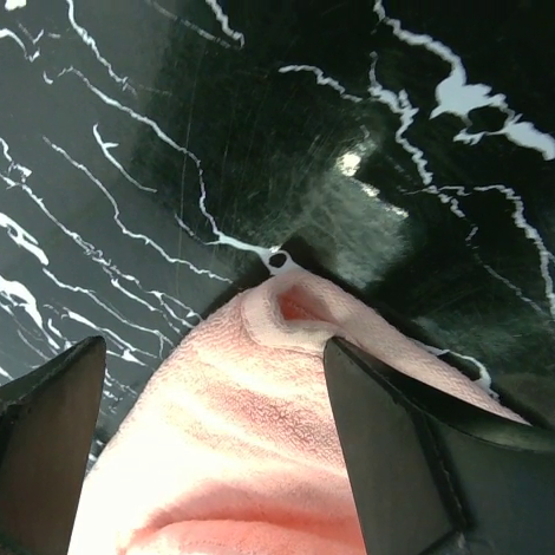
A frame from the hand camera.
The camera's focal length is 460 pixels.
Q: Compute the distance from the fingertips to the salmon-pink terry towel at x=221, y=471.
A: Approx. 8.8 cm.
